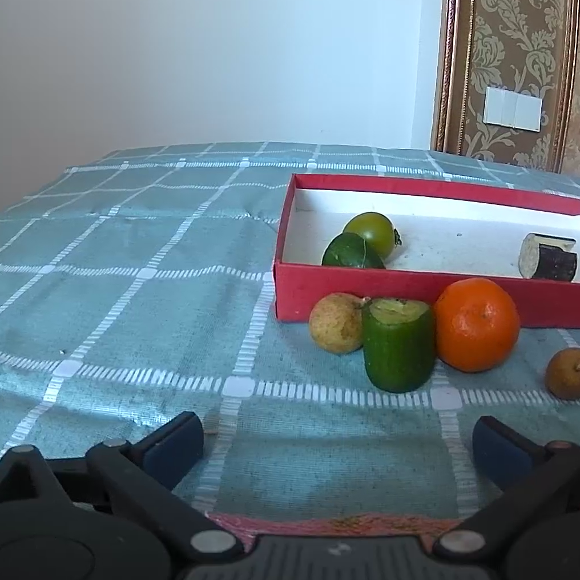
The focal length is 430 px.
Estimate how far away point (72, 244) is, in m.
0.300
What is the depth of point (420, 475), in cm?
14.4
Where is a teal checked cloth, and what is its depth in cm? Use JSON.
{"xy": [92, 297], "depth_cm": 23.5}
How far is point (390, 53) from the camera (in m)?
0.818
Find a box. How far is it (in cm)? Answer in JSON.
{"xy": [559, 306], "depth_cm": 22.2}
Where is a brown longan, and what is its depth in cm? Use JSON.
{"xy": [572, 373], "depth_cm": 17.1}
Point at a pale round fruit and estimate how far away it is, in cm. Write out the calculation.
Location: (335, 329)
Opposite edges: (334, 354), (336, 292)
Size in pixels = √((336 − 334)² + (354 − 292)²) = 62 px
Physical size ≈ 2.9 cm
Distance from the camera = focal length × physical size / size in pixels = 430 × 2.9 / 62 = 20.1 cm
